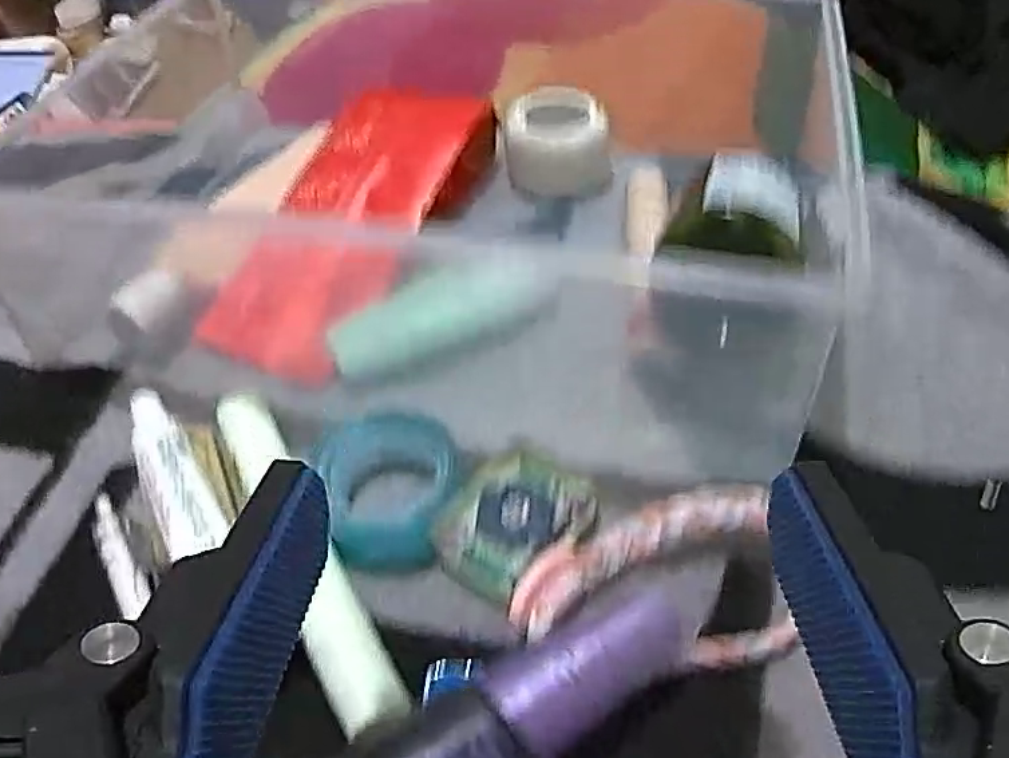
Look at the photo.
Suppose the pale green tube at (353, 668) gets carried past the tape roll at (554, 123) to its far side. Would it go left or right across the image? right
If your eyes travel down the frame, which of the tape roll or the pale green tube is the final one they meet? the pale green tube
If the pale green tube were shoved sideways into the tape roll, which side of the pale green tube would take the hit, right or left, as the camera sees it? right
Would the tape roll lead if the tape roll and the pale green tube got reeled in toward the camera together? no
